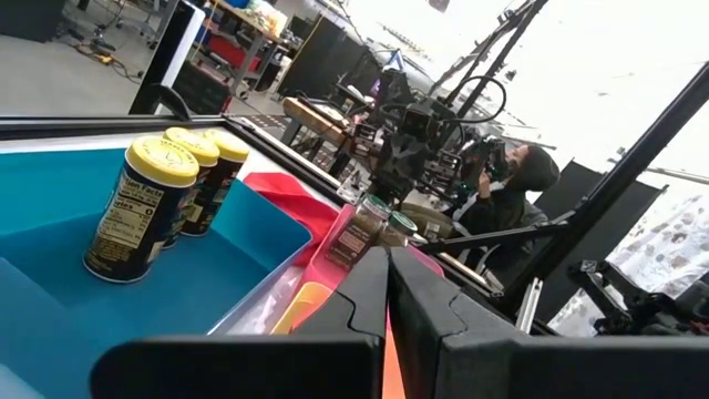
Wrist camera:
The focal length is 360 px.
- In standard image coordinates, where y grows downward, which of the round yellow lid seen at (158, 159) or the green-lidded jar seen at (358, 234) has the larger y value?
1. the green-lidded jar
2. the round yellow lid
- 1
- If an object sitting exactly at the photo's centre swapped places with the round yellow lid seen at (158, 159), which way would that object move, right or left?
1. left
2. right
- 1
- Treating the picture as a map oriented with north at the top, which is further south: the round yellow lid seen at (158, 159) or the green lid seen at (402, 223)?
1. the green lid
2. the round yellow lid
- 1
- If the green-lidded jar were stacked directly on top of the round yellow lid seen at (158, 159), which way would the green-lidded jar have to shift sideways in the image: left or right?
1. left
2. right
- 1
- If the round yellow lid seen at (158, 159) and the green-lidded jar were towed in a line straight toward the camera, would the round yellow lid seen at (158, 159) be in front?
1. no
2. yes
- 2
